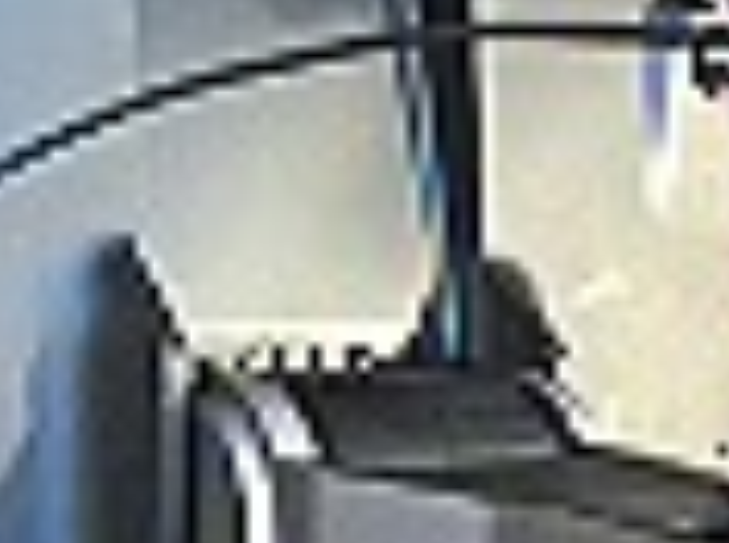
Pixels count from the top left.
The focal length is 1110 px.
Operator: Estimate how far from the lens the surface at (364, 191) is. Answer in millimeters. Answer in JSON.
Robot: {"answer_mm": 563}
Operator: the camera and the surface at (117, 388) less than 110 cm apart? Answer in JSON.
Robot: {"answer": true}
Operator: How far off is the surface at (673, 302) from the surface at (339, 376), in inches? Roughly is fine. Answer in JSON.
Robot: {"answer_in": 11}
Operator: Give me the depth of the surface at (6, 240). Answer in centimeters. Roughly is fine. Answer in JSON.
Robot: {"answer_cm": 42}
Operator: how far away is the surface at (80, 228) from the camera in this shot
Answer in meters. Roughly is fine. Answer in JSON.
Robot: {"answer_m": 0.44}
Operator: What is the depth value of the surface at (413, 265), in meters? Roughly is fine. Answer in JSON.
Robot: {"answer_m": 0.58}
